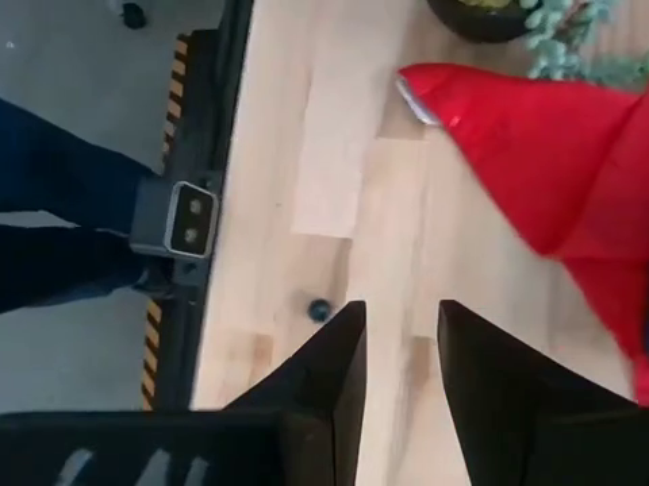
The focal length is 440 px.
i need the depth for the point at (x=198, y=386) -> That's 29.3 cm.
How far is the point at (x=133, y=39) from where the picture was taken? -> Roughly 127.1 cm.
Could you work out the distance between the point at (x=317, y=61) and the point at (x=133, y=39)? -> Roughly 118.7 cm.
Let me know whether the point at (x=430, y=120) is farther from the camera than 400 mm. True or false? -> False
